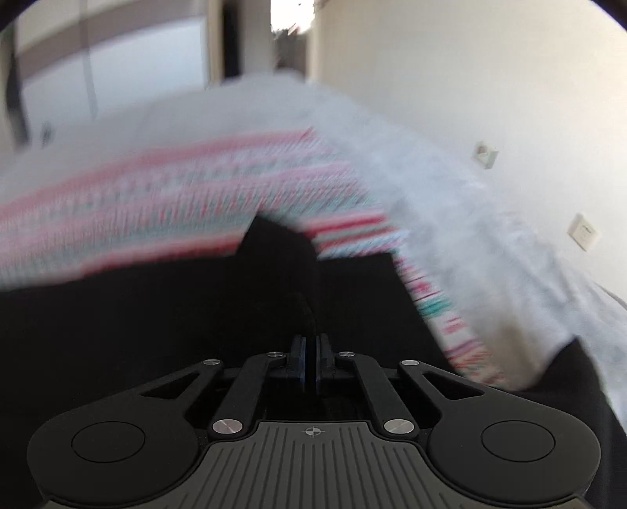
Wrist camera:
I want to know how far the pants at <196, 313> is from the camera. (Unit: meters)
approximately 0.199 m
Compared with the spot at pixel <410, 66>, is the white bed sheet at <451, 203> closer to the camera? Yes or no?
yes
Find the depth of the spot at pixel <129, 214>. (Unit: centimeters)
approximately 30.0 cm
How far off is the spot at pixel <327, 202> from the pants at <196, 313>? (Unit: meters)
approximately 0.182 m
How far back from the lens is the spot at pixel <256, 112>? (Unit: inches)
approximately 24.0 in
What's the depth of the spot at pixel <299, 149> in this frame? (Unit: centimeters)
approximately 42.5 cm
